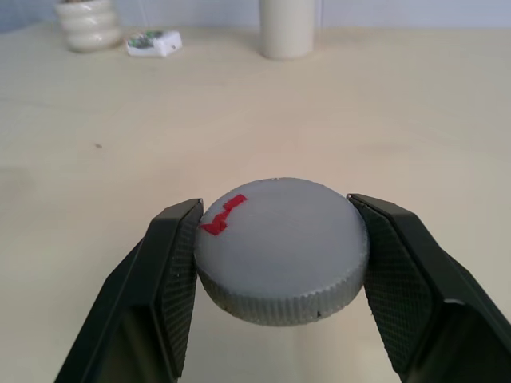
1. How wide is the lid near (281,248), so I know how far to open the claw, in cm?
Looks like 4.4cm.
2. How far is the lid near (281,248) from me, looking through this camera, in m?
I'd say 0.078m.
